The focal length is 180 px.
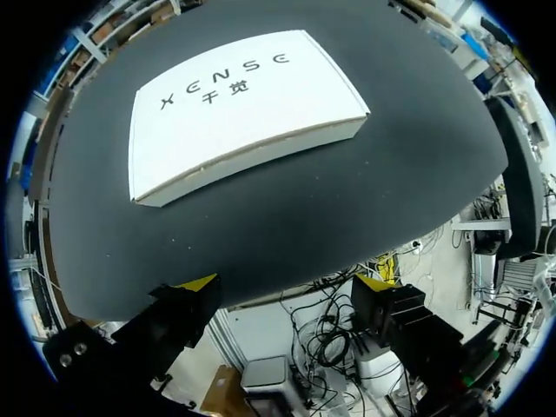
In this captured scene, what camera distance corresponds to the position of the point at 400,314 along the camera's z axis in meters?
0.06

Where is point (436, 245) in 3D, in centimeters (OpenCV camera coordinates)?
(98.9, 20.1, 89.0)

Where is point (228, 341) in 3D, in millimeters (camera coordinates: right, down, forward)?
(-322, 708, 803)

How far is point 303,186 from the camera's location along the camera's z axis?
0.15 m

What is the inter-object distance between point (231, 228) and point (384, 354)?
88.1cm

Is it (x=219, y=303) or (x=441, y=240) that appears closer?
(x=219, y=303)

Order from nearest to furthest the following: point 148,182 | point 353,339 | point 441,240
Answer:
1. point 148,182
2. point 353,339
3. point 441,240

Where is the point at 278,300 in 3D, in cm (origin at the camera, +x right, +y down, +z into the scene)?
(-3.6, 41.3, 81.9)

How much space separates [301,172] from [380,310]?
0.392 feet

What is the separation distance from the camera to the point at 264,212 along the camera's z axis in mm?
148

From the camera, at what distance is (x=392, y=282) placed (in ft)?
2.76

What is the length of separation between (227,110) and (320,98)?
0.226 ft

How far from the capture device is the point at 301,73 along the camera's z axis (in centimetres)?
11.7

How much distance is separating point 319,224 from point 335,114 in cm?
8.7

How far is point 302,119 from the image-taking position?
0.11 m

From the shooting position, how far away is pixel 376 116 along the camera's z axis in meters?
0.16

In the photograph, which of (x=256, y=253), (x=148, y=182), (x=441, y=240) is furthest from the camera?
(x=441, y=240)

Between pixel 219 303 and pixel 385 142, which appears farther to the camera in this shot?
pixel 385 142

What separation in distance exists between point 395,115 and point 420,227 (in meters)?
0.13

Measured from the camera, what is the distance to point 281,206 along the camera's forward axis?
0.15 m

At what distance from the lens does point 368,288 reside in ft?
0.28

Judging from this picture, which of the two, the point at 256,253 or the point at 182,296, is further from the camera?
the point at 256,253

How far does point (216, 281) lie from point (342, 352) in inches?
39.48
